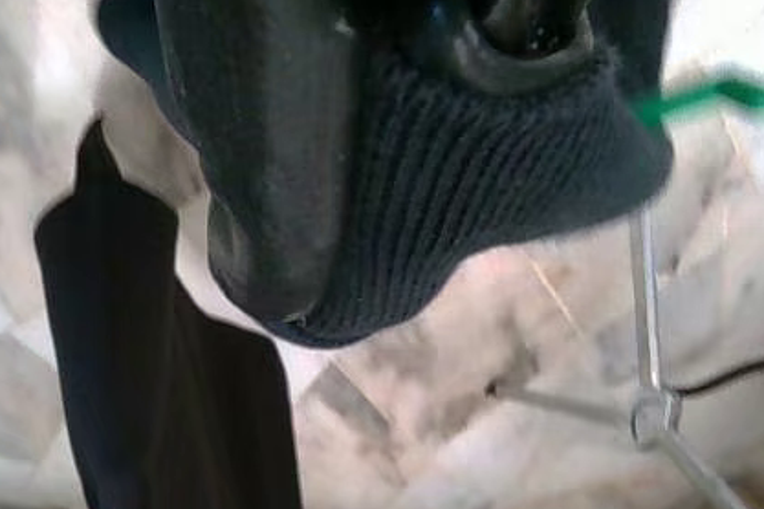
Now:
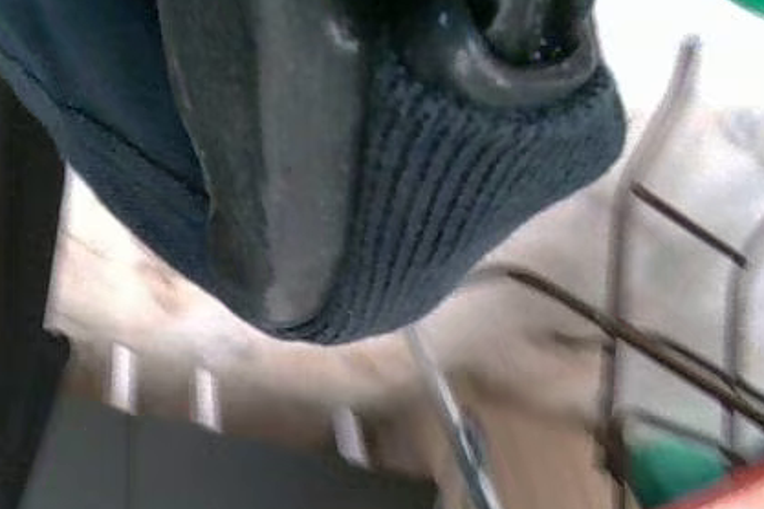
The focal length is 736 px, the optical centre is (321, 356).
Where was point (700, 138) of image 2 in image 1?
out of view
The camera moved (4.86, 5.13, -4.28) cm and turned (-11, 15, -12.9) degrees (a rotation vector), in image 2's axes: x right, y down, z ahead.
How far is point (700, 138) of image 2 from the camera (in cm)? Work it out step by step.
Match in image 1: out of view, so can't triangulate
Depth by eye ≈ 119.7 cm
